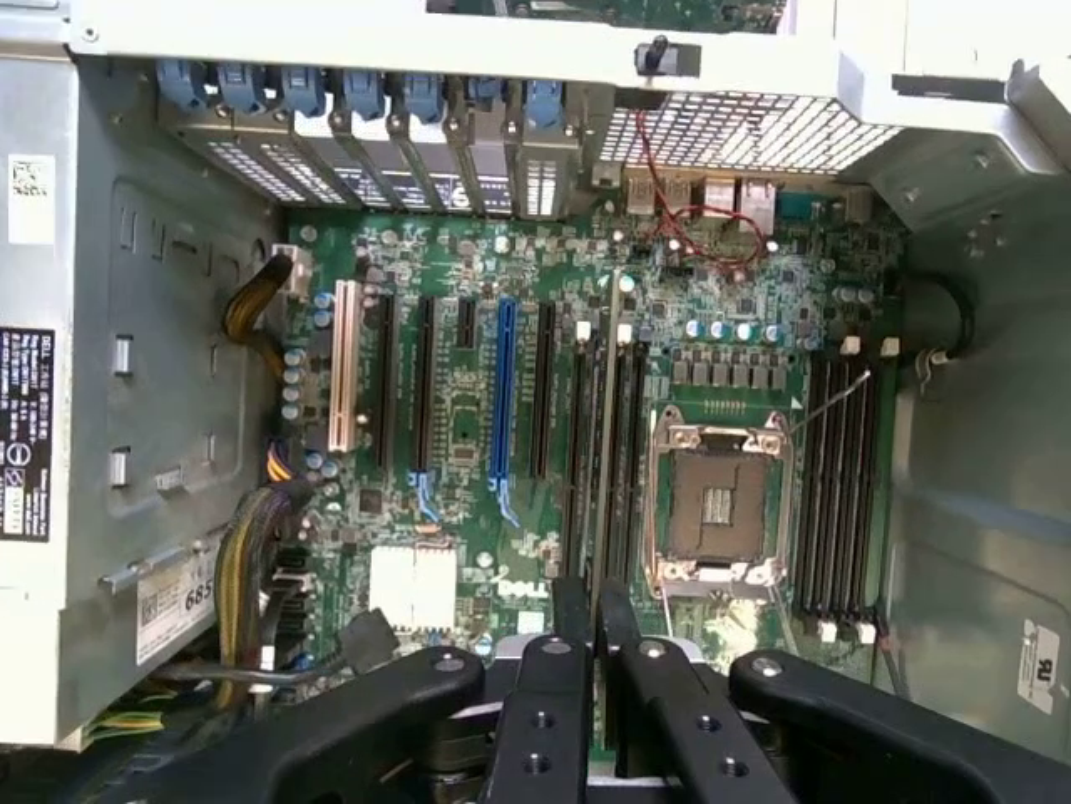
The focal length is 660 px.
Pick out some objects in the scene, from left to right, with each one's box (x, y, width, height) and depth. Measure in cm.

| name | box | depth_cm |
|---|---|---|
| yellow black cable bundle | [157, 479, 156, 230] | 26.2 |
| yellow black cable bundle | [223, 255, 70, 124] | 27.1 |
| green motherboard | [283, 189, 622, 491] | 34.2 |
| black RAM slot | [373, 295, 24, 174] | 33.1 |
| black RAM slot | [412, 296, 23, 176] | 33.4 |
| black RAM slot | [457, 298, 20, 52] | 33.2 |
| blue expansion slot | [489, 296, 31, 232] | 33.7 |
| black RAM slot | [530, 303, 26, 176] | 33.4 |
| black RAM slot | [561, 343, 28, 233] | 34.4 |
| black RAM slot | [602, 347, 29, 234] | 34.5 |
| black RAM slot | [621, 343, 28, 242] | 33.7 |
| black RAM slot | [795, 355, 33, 258] | 34.7 |
| black RAM slot | [813, 363, 30, 252] | 34.2 |
| black RAM slot | [820, 362, 33, 253] | 34.7 |
| black RAM slot | [833, 360, 34, 258] | 34.6 |
| black RAM slot | [848, 367, 32, 248] | 34.2 |

